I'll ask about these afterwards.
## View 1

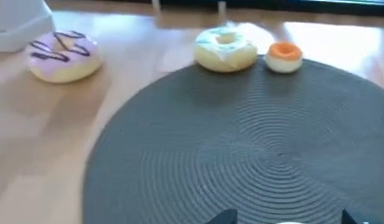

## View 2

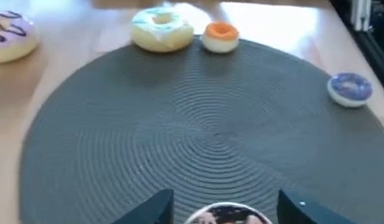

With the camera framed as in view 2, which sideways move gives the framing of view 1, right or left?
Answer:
left
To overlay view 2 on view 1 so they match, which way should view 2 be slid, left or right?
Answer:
right
